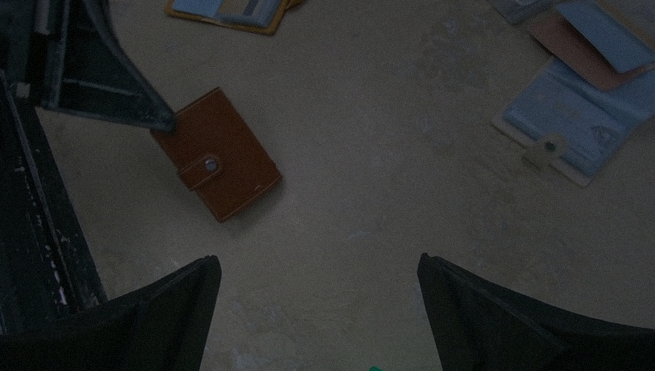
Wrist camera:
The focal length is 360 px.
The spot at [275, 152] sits 15.1in from the camera.
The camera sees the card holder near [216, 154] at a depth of 12.5in.
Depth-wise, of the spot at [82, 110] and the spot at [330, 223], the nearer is the spot at [82, 110].
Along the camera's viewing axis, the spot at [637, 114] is 13.0in out.
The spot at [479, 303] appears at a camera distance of 3.6in.
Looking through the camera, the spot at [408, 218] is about 13.5in away.
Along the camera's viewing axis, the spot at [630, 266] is 12.1in out.
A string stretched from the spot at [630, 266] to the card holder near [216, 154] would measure 14.4in.
